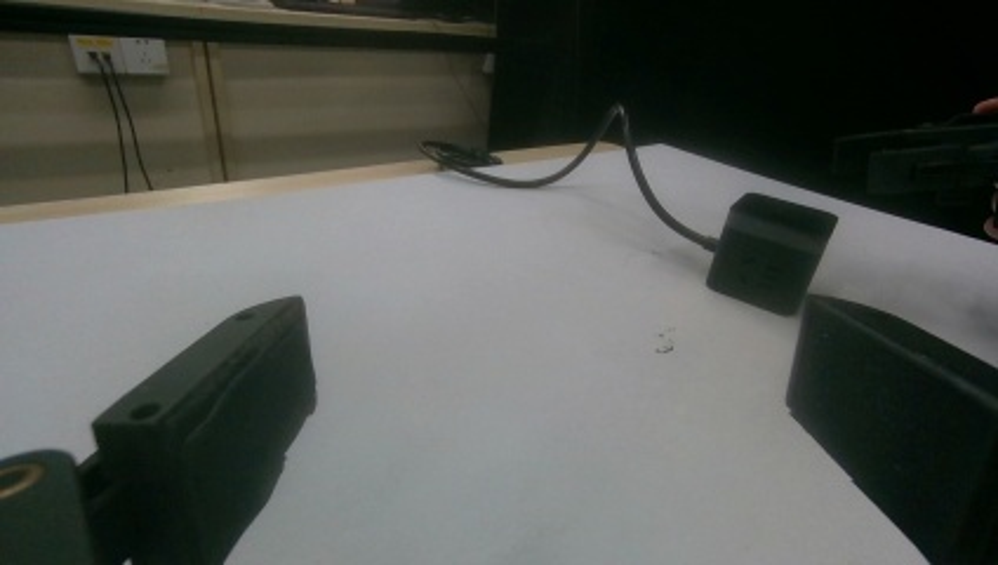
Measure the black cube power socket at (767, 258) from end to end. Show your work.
Physical size ~ 7.0 cm
Opposite edges: (752, 301), (788, 202)
Size in the image = sqrt((788 - 752)**2 + (301 - 202)**2) = 105 px
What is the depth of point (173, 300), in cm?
26.5
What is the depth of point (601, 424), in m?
0.224
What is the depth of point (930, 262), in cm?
44.4
